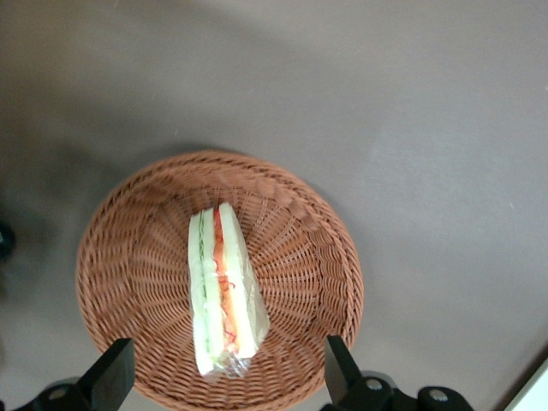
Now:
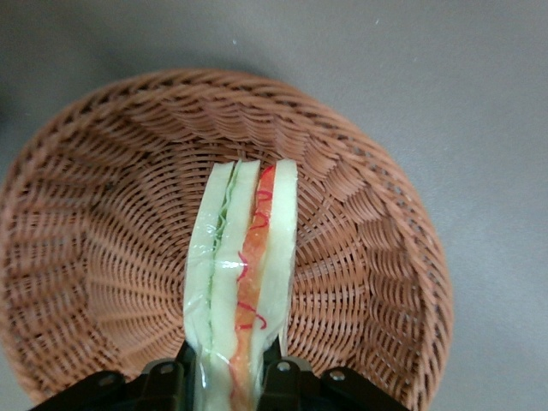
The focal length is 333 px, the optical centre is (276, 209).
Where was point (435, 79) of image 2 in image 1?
[296, 110]
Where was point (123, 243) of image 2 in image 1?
[156, 274]
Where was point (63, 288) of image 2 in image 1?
[130, 316]
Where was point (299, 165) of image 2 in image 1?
[240, 189]
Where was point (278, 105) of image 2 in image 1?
[210, 163]
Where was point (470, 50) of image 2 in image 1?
[308, 87]
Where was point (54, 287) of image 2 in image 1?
[124, 317]
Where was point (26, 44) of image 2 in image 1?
[57, 180]
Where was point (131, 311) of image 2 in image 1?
[176, 316]
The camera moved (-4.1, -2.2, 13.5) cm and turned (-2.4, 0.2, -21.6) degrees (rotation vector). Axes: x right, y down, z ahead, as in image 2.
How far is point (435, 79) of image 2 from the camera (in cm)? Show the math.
Same point in image 1: (296, 110)
Lens distortion: small
Without the rotation = (296, 110) rotated by (2.4, -0.2, 21.6) degrees = (333, 109)
Disparity in x = 333 - 435 = -102 px
Pixels from centre = 333 - 276 = 57 px
Depth = (focal length * move right - pixels from centre * move ahead) / disparity = (333 * (-4.1) - 57 * 13.5) / (-102) = (-1365.3 - 769.5) / (-102) = -2134.8 / (-102) = 20.9 cm
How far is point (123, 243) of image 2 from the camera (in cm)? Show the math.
Same point in image 1: (156, 274)
Lens distortion: small
Without the rotation = (156, 274) rotated by (2.4, -0.2, 21.6) degrees = (142, 211)
Disparity in y = 211 - 243 = -32 px
Pixels from centre = 211 - 209 = 2 px
Depth = (focal length * move down - pixels from centre * move ahead) / disparity = (333 * (-2.2) - 2 * 13.5) / (-32) = (-732.6 - 27) / (-32) = -759.6 / (-32) = 23.7 cm
